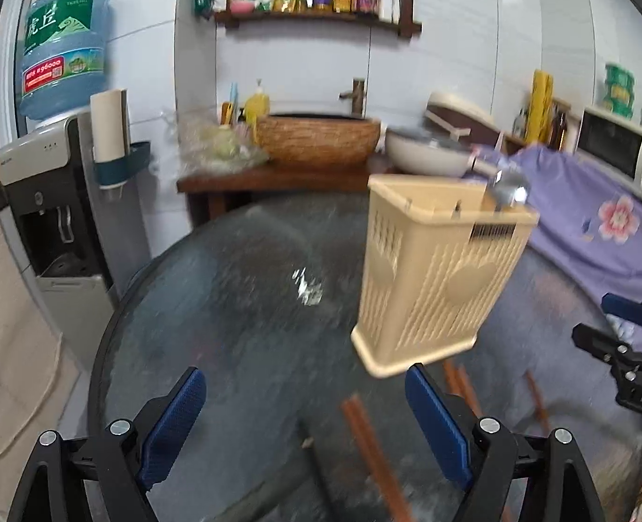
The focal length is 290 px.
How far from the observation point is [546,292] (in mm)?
372

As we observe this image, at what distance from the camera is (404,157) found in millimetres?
772

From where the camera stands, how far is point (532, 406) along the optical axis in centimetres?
20.5

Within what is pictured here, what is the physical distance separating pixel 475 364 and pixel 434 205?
0.166 m

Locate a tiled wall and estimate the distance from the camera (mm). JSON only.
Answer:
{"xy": [448, 66], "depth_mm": 929}

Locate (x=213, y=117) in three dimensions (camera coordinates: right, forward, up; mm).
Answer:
(-403, 960, 565)

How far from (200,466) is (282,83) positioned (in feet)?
3.838

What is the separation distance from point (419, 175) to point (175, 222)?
758 mm

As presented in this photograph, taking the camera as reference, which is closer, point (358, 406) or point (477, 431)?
point (477, 431)

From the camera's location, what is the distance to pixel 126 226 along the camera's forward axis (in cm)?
70.2

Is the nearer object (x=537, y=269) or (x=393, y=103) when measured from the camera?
(x=537, y=269)

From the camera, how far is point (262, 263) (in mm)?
381

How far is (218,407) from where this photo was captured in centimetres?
20.3

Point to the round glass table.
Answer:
(222, 301)

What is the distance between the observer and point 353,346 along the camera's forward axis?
0.890ft

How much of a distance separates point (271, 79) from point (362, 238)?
2.865 feet

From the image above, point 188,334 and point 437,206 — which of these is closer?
point 437,206

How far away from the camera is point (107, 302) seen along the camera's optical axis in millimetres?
619

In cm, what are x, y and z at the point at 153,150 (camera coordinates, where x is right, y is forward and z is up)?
(-47.6, 69.0, 33.4)
